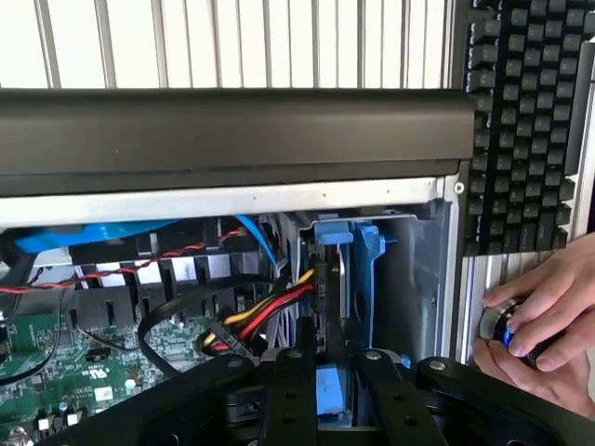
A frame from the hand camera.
<question>Say the depth of the disk at [362, 280]. Measure in inches.</question>
<answer>8.5 inches</answer>
<question>Kindly provide the distance between the disk at [362, 280] and the black keyboard at [531, 120]. Measure in inches.</question>
<answer>9.0 inches</answer>
<question>The point at [318, 47] vs the point at [49, 103]: is the first one farther from the camera? True or false?</question>
<answer>True</answer>
<question>Please tell me the depth of the point at [441, 92] as seen from the camera. Measure in inches.</question>
<answer>6.2 inches</answer>
<question>how far away is the point at [416, 74] from the point at [122, 190]
Measure in inches.</question>
<answer>11.1 inches</answer>
